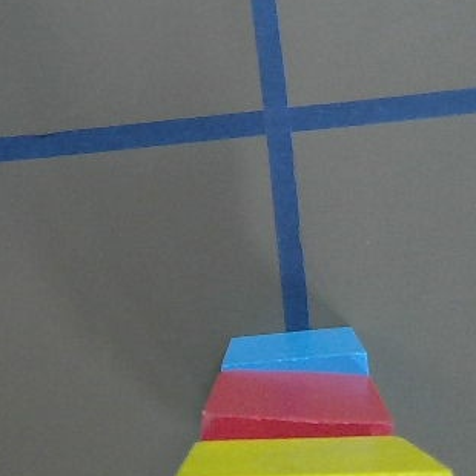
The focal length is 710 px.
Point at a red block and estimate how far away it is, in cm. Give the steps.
Pixel: (261, 404)
Edge pixels: (207, 405), (383, 400)
Size in the image = sqrt((383 - 207)^2 + (405 - 400)^2) = 176 px
Physical size ≈ 4.9 cm
Depth = focal length * physical size / size in the image = 710 * 4.9 / 176 = 19.8 cm
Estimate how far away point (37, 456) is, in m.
0.286
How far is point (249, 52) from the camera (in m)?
0.286
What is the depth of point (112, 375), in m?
0.285
